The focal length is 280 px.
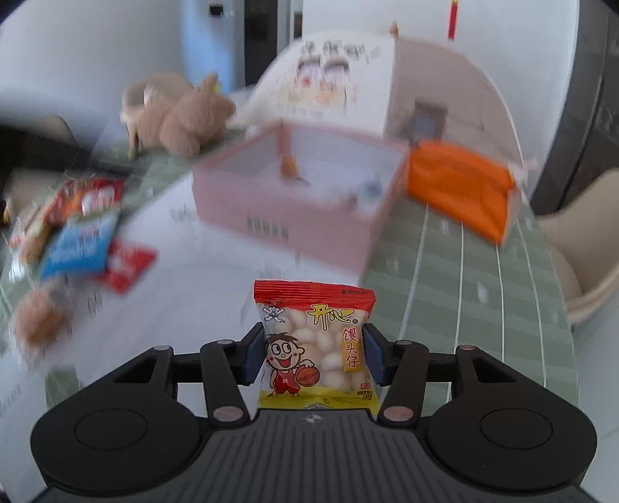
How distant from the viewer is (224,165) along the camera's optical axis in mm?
323

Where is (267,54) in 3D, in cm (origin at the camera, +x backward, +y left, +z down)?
(-307.2, 59.6, -271.3)

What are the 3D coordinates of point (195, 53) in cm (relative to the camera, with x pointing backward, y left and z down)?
(-203.8, 110.2, -194.4)

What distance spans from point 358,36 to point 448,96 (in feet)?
0.70

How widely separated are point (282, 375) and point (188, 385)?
0.327 feet

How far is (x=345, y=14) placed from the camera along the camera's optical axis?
1.33 m

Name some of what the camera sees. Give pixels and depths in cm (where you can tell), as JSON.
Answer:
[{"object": "wrapped bun", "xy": [39, 317]}, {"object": "domed white food cover", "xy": [329, 74], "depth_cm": 44.7}, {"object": "green checked cloth", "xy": [445, 294], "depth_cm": 25.3}, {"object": "blue packet", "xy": [79, 248], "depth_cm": 24.6}, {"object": "small snack packet", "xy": [315, 346], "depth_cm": 12.8}, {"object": "open pink box", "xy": [294, 209], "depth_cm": 25.0}]

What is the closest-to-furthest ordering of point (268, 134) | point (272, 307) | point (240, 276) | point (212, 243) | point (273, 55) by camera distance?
point (272, 307)
point (240, 276)
point (212, 243)
point (268, 134)
point (273, 55)

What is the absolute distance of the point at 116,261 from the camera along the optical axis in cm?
25.5

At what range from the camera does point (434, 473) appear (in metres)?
0.04

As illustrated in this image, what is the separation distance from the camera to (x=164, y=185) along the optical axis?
0.39 m

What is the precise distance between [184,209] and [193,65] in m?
2.65

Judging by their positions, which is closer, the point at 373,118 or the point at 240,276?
the point at 240,276

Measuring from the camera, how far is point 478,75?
17.52 inches

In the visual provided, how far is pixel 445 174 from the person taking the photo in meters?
0.32

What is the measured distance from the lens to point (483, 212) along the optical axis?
30.8 cm

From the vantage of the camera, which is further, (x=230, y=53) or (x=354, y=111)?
(x=230, y=53)

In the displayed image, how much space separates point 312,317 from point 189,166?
40.6 cm
